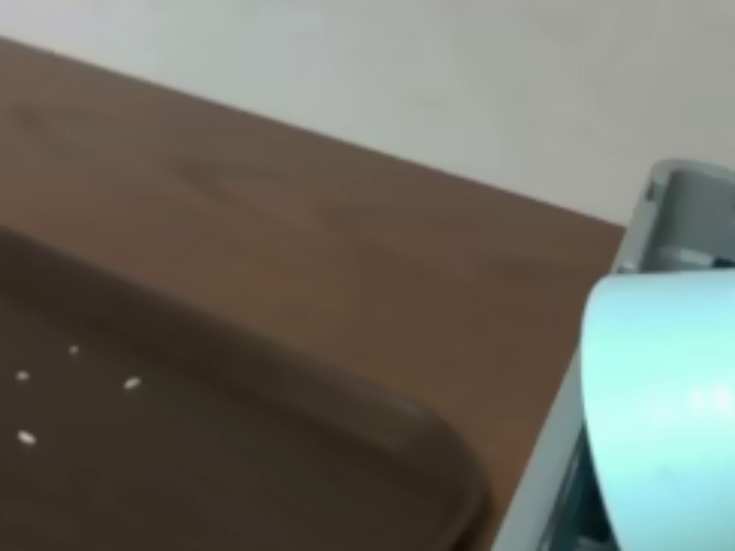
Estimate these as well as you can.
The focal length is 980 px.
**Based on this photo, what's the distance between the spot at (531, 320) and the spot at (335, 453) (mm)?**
154 mm

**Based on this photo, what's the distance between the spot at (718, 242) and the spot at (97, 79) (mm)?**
437 mm

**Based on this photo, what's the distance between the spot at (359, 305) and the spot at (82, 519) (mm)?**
184 mm

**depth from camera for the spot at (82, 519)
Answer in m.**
0.33 m

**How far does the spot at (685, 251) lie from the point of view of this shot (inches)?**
18 in

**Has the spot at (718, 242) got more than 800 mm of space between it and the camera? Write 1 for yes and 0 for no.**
0

